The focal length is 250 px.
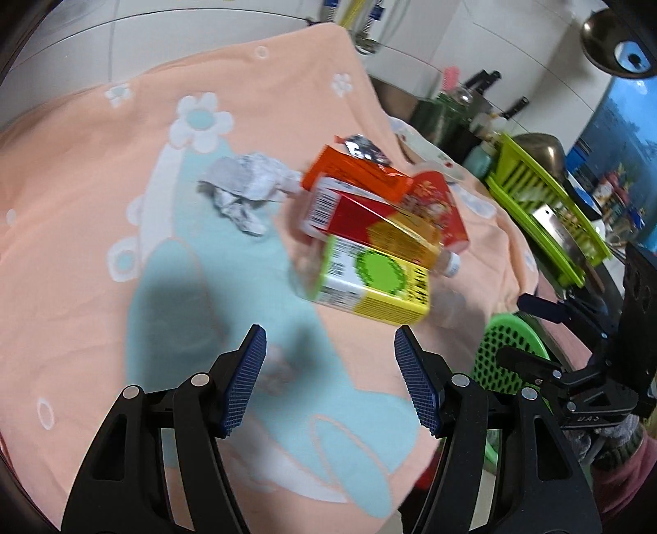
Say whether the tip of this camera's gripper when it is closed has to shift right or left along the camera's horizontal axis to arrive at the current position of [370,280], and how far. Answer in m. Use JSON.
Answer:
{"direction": "right", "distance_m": 0.033}

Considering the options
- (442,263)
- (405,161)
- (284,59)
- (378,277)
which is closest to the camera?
(378,277)

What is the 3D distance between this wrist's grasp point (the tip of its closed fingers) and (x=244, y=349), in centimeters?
5.0

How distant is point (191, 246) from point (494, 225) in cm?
50.9

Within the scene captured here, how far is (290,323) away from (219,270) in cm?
8.1

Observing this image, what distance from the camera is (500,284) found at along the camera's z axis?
330 millimetres

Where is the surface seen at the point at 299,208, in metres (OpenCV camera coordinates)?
(-0.037, -0.068, 0.295)

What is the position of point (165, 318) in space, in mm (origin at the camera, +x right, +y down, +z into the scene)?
(-135, 43, 172)

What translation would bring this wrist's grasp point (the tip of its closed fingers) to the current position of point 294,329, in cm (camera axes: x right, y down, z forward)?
(-3.0, 1.9, 7.6)

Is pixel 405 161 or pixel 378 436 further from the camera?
pixel 405 161

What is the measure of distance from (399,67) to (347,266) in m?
0.641

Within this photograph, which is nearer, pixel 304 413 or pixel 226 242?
pixel 304 413

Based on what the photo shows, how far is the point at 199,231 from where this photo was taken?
232mm

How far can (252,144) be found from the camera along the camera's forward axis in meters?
0.337

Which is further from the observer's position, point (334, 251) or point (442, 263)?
point (442, 263)

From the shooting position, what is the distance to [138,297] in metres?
0.173

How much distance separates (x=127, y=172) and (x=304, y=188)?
0.241 meters

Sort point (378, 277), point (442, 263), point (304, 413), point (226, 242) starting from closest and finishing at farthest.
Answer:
point (304, 413) → point (378, 277) → point (226, 242) → point (442, 263)

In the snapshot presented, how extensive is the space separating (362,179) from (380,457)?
0.281 m

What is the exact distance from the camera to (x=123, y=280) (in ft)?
0.571

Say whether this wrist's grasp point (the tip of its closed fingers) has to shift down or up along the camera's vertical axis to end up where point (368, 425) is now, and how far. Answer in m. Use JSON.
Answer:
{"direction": "down", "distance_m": 0.094}

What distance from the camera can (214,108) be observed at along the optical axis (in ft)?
0.952

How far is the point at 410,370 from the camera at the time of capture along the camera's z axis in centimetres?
9.4

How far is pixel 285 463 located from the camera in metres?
0.139

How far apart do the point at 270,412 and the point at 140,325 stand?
0.411 ft

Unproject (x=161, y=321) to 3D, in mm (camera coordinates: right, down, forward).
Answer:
(-137, 45, 170)

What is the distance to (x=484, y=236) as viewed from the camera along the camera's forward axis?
1.238 feet
